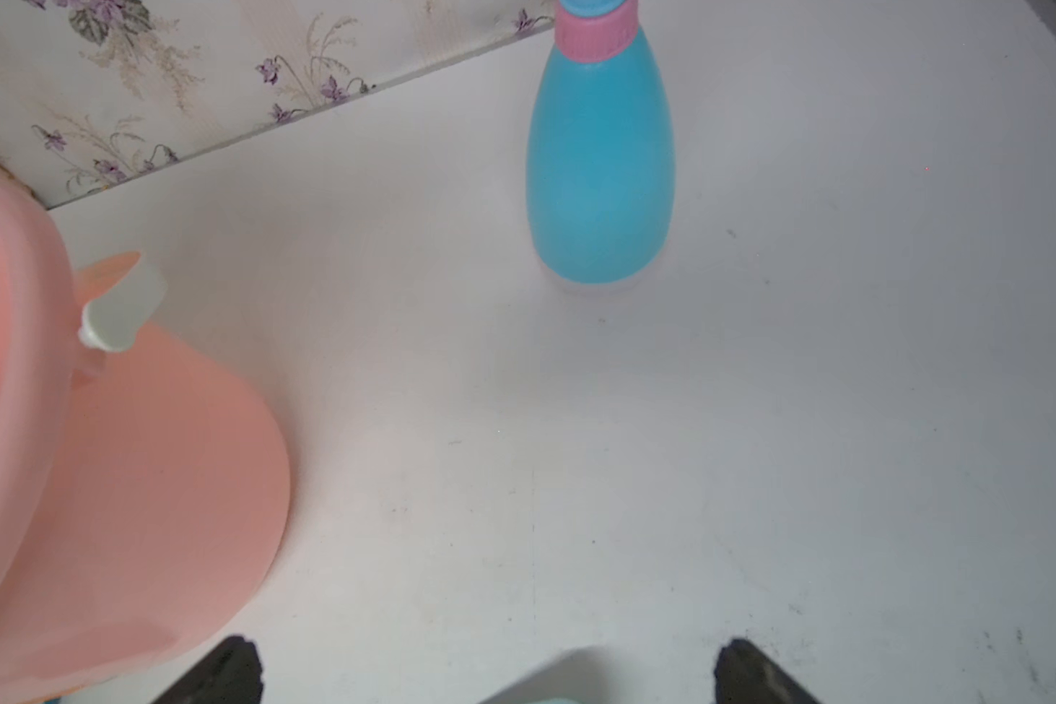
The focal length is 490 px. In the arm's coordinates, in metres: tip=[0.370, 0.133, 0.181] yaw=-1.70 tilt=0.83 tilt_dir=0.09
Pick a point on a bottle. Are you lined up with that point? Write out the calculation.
Bottle: at (603, 123)
Where the gripper would land if lowered vertically: (556, 608)
Offset right in the picture ≈ 0.037 m
Offset up in the picture ≈ 0.185 m
Picture right, in the arm's axes = (cos(yaw), sin(yaw)) = (cos(-1.70), sin(-1.70)) = (-0.129, -0.992)
Picture up, in the arm's axes = (-sin(yaw), cos(yaw)) = (0.992, -0.129)
Move = offset right × picture right + offset up × picture up = 0.037 × (-0.129, -0.992) + 0.185 × (0.992, -0.129) = (0.179, -0.061) m
New position = tip + move = (0.370, 0.133) + (0.179, -0.061) = (0.549, 0.072) m
Distance to move = √(0.179² + (-0.061)²) = 0.189 m
Lined up (within 0.02 m)? 0.189 ≥ 0.02, so no
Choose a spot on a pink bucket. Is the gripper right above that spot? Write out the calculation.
Pink bucket: at (35, 493)
Where the gripper would land if lowered vertically: (556, 608)
Offset right in the picture ≈ -0.135 m
Offset up in the picture ≈ 0.035 m
Picture right, in the arm's axes = (cos(yaw), sin(yaw)) = (cos(-1.70), sin(-1.70)) = (-0.129, -0.992)
Picture up, in the arm's axes = (-sin(yaw), cos(yaw)) = (0.992, -0.129)
Move = offset right × picture right + offset up × picture up = -0.135 × (-0.129, -0.992) + 0.035 × (0.992, -0.129) = (0.052, 0.129) m
New position = tip + move = (0.370, 0.133) + (0.052, 0.129) = (0.422, 0.262) m
Distance to move = √(0.052² + 0.129²) = 0.139 m
Lined up (within 0.02 m)? 0.139 ≥ 0.02, so no
